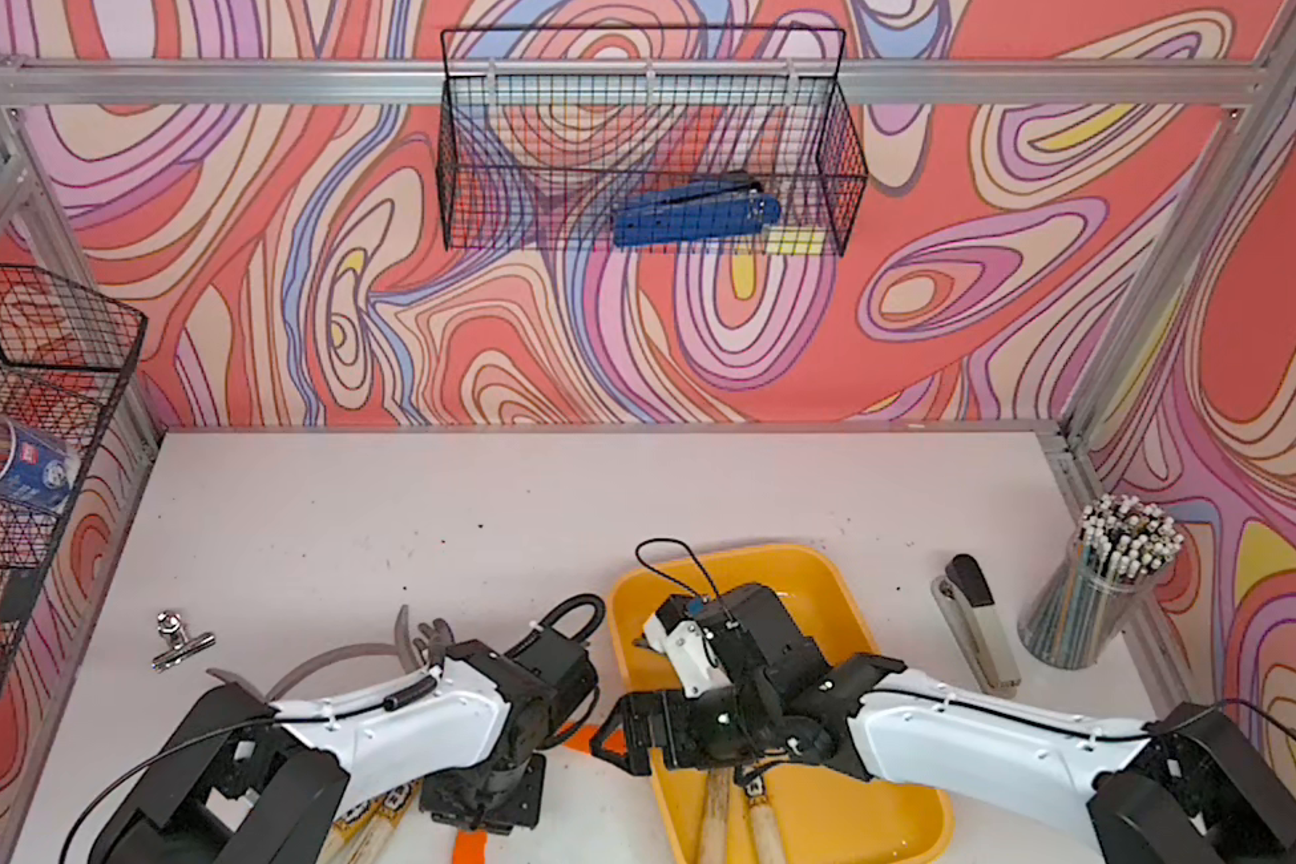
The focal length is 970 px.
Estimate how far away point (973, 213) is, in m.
1.04
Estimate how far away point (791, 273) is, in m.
1.11
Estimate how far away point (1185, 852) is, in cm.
46.3
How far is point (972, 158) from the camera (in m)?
1.01
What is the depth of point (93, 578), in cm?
113.8
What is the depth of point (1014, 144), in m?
0.99
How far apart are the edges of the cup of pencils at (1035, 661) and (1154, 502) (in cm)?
20.2
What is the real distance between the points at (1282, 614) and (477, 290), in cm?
87.8
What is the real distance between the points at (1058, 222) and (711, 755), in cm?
71.1
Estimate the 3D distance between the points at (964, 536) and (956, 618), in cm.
13.3
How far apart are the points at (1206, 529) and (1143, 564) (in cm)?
20.9
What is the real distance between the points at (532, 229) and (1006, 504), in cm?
69.2
